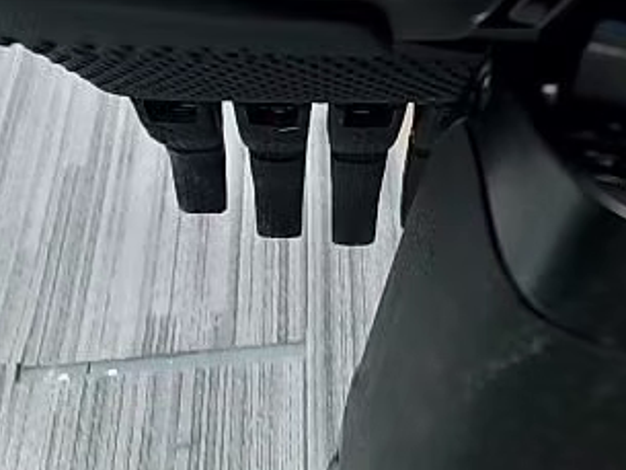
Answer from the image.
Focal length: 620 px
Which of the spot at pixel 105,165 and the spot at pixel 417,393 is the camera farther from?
The spot at pixel 105,165.
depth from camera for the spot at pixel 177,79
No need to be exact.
~83mm.
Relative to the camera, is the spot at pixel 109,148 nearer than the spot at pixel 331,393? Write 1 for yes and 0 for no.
0
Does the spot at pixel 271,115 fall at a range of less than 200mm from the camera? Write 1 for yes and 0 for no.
1
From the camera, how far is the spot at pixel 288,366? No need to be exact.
~606mm.
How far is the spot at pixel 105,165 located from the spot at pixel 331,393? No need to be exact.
~415mm.
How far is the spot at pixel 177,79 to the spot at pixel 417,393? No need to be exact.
~50mm.
